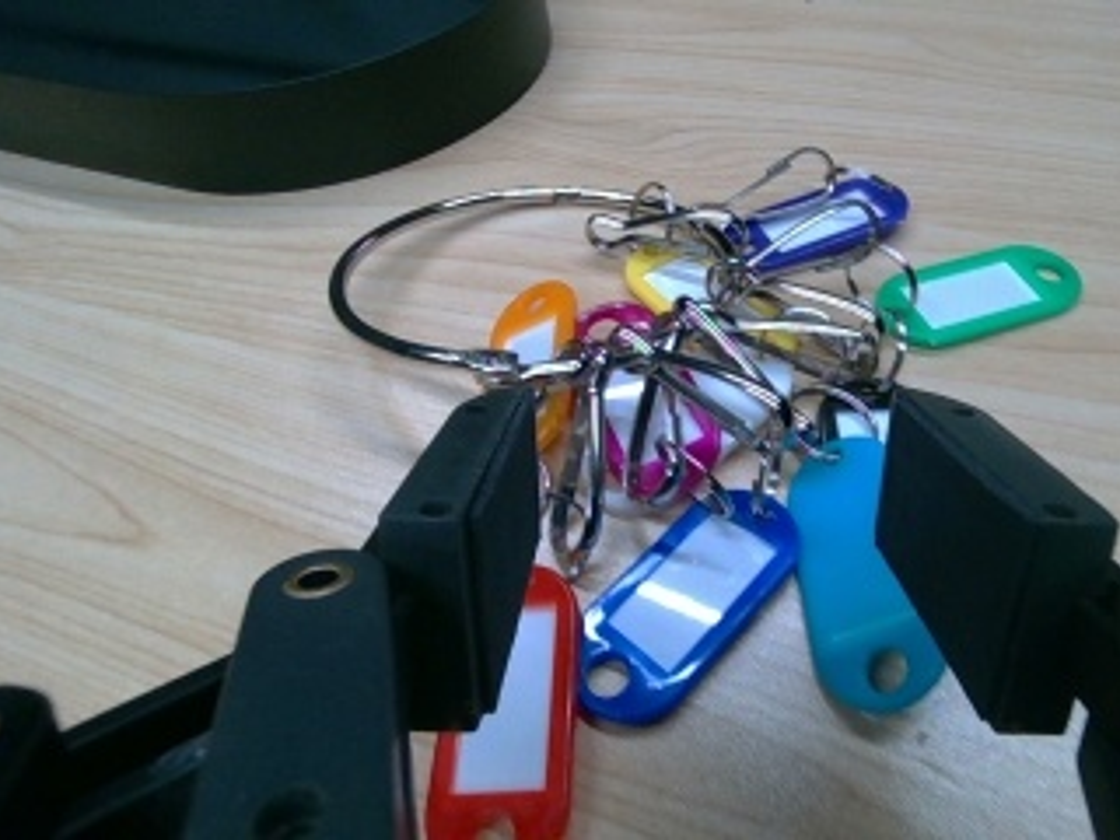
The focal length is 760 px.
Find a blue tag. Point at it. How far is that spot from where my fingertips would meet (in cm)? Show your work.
Where the fingertips would meet: at (709, 464), depth ≈ 11.2 cm
Blue tag: at (670, 617), depth ≈ 12.4 cm
Ahead = object depth − fingertip depth = 12.4 − 11.2 = 1.2 cm
Right of the fingertips ≈ -0.5 cm
Down from the fingertips ≈ 2.6 cm
Distance = √(ahead² + right² + down²) = √(1.2² + (-0.5)² + 2.6²) = 2.9 cm
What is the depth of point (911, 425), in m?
0.091
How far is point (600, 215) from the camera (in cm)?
18.1
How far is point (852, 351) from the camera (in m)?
0.151
